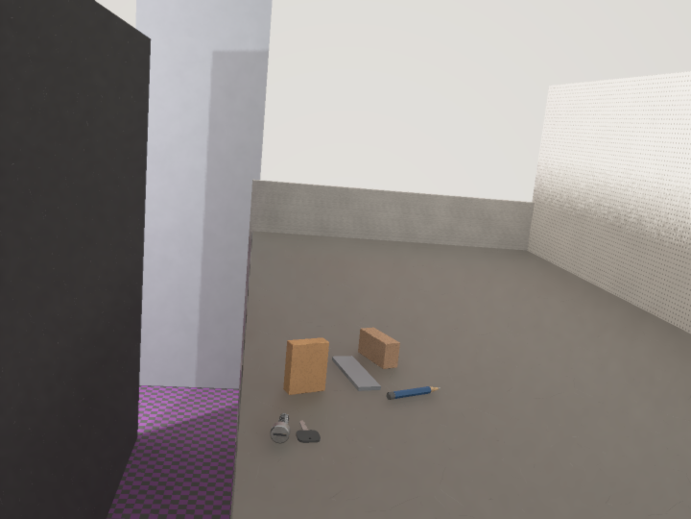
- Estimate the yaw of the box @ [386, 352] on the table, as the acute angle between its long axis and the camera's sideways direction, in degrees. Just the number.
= 61
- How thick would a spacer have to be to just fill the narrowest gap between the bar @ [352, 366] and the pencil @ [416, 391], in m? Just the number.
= 0.027
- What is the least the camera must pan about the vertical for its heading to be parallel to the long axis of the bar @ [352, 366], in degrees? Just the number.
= 20
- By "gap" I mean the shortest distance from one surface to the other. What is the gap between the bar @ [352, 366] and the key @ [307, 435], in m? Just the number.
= 0.135
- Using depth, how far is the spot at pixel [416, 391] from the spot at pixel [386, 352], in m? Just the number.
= 0.108
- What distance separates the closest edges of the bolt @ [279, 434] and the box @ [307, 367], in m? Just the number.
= 0.094
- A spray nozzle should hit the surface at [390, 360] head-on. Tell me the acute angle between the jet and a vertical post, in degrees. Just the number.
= 90
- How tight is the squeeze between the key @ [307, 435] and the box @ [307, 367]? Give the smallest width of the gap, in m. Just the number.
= 0.082
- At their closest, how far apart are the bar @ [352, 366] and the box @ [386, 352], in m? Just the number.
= 0.026
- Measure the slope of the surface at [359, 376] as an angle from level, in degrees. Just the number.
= 0
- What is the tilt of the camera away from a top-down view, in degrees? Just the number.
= 79
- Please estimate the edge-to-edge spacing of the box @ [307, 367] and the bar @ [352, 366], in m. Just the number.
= 0.048
